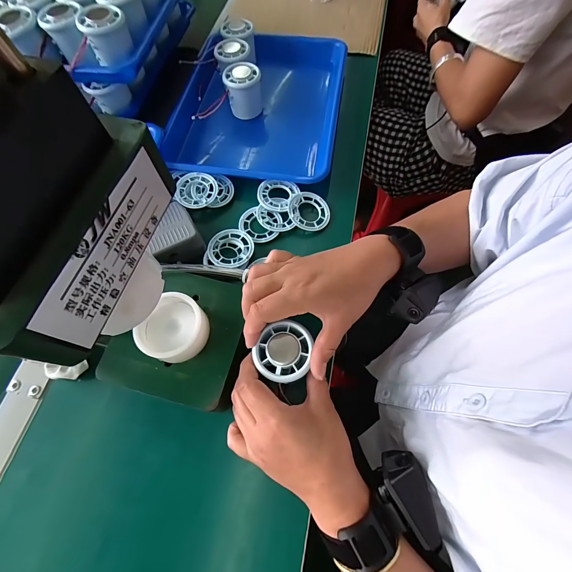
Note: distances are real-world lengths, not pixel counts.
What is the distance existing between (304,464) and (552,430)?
159mm

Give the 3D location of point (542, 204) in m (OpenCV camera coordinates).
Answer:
(0.210, -0.067, 0.235)

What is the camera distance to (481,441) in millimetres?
192

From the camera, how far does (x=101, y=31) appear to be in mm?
343

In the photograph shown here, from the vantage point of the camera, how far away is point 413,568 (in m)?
0.221

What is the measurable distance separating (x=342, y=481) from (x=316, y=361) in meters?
0.092

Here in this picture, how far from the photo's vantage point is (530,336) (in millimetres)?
193

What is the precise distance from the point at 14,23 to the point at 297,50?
41.3 centimetres

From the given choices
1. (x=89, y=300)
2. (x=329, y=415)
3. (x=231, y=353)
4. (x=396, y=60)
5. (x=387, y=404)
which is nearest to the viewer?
(x=89, y=300)

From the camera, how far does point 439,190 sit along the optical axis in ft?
2.530

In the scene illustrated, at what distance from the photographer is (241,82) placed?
420 millimetres

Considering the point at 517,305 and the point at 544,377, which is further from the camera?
the point at 517,305

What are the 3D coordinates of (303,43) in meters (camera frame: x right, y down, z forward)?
(0.031, -0.443, 0.524)

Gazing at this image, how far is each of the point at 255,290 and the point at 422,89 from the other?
98.6 centimetres

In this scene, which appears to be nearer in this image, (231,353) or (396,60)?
(231,353)

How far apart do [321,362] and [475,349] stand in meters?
0.121

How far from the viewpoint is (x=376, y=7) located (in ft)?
2.428

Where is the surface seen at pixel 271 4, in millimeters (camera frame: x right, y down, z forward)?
(-35, -685, 700)

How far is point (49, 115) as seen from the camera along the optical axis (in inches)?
3.55

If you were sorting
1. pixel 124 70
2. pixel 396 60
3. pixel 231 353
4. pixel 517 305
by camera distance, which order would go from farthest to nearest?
1. pixel 396 60
2. pixel 124 70
3. pixel 231 353
4. pixel 517 305

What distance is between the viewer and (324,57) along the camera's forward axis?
0.532m

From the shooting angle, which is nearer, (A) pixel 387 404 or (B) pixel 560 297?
(B) pixel 560 297

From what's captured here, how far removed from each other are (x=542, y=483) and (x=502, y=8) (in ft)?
1.922
